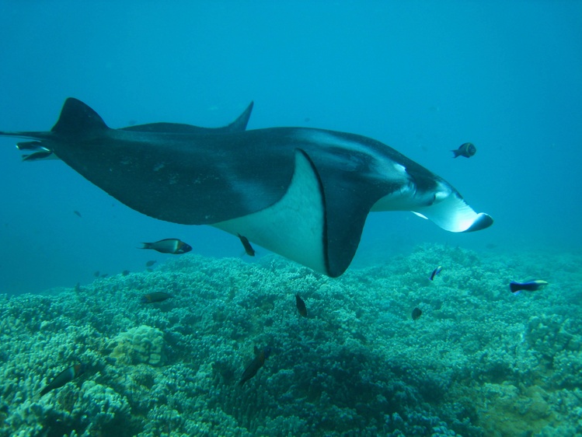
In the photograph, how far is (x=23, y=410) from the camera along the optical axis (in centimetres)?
274

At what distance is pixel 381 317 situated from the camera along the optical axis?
6.31 m

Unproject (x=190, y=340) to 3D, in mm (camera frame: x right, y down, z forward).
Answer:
(-1592, 1928, 4656)

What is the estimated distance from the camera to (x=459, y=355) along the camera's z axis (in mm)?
4591

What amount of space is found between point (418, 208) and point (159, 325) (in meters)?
4.47

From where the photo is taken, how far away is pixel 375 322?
6.06m

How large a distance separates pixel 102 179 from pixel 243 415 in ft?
9.40

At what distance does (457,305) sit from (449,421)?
3887 mm

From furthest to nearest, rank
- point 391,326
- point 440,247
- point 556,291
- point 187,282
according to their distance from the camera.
point 440,247 → point 556,291 → point 187,282 → point 391,326

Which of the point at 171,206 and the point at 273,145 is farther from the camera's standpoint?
the point at 273,145

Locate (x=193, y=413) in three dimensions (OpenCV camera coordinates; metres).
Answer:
(-1.07, 2.13, 3.22)

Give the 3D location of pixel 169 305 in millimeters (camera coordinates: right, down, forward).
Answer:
(-2497, 1784, 5999)

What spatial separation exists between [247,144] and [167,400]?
3.03 metres

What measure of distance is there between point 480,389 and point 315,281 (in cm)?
315

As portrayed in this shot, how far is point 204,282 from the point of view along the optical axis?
23.9 ft

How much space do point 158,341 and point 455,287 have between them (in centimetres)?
707

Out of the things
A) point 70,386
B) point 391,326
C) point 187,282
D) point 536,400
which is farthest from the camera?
point 187,282

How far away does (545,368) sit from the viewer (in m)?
4.35

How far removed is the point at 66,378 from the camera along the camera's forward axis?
111 inches

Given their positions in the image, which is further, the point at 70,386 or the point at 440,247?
the point at 440,247

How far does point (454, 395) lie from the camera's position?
3760mm

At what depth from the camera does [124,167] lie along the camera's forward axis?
2.63m
